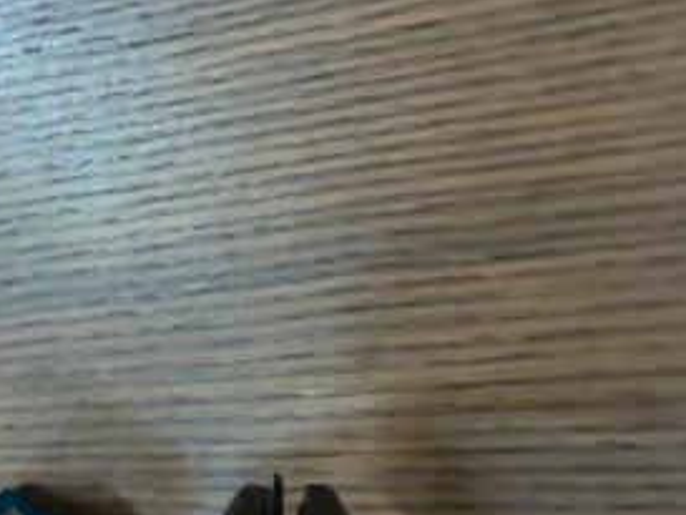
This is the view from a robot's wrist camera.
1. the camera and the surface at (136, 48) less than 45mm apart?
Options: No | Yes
No
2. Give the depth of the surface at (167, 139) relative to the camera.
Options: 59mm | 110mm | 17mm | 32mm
110mm
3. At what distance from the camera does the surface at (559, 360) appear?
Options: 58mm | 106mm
106mm
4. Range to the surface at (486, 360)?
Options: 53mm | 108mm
108mm
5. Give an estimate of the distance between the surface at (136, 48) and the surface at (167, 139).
13mm
